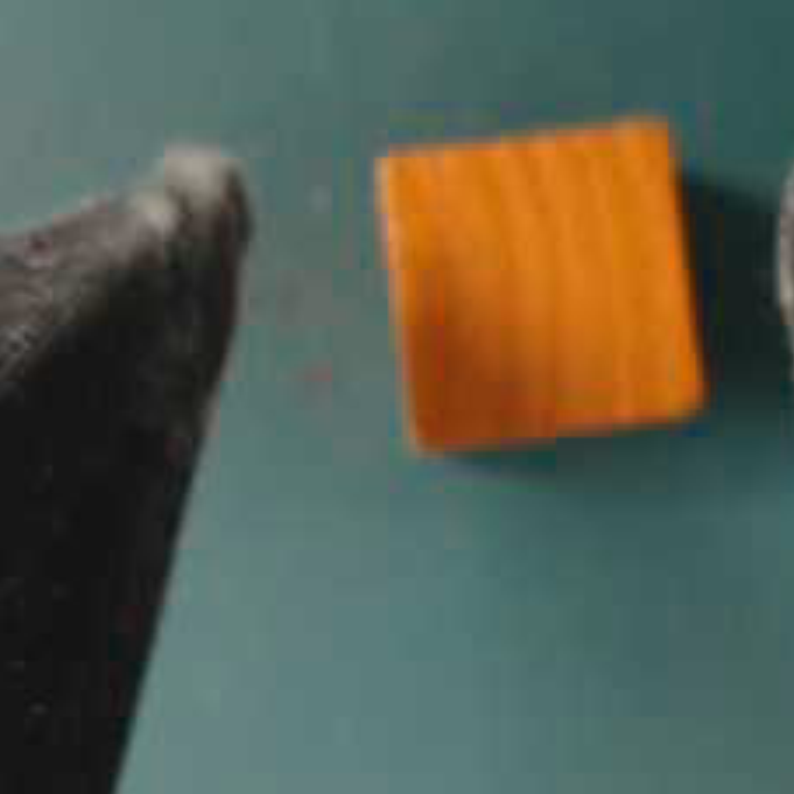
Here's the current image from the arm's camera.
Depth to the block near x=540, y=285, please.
0.185 m

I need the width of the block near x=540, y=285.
0.024 m

